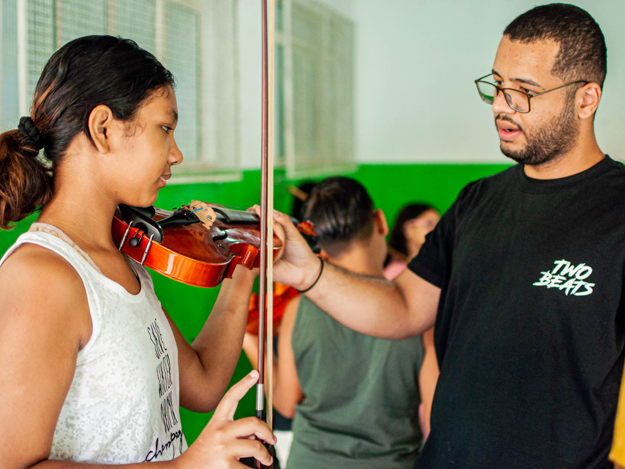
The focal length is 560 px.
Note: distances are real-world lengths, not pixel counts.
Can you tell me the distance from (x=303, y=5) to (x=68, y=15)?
278 centimetres

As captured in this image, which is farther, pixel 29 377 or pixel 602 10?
pixel 602 10

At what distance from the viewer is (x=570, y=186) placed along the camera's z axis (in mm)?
1327

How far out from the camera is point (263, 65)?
86 cm

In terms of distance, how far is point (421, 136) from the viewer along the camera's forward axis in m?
4.87

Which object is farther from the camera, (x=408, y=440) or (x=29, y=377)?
(x=408, y=440)

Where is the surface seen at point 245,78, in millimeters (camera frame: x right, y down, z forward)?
(-329, -760, 2714)

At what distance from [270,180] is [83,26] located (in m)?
1.11

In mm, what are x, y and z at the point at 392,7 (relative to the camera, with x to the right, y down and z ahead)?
(712, -2010, 4948)

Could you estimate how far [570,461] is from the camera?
119 centimetres

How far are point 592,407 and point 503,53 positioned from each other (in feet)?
2.75

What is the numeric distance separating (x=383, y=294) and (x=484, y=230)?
32cm

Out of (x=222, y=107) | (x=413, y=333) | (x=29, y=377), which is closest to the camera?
(x=29, y=377)

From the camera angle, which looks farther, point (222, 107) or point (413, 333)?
point (222, 107)

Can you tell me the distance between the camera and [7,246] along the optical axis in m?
1.31

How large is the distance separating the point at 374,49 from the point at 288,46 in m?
1.45

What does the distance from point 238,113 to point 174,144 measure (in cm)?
170

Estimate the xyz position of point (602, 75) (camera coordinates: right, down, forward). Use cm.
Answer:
(70, -39, 137)

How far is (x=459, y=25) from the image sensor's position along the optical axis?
4611mm

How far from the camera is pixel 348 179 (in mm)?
2060

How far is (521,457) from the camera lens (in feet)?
4.07

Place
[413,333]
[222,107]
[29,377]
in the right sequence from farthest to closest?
[222,107] → [413,333] → [29,377]

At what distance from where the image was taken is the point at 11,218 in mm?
916
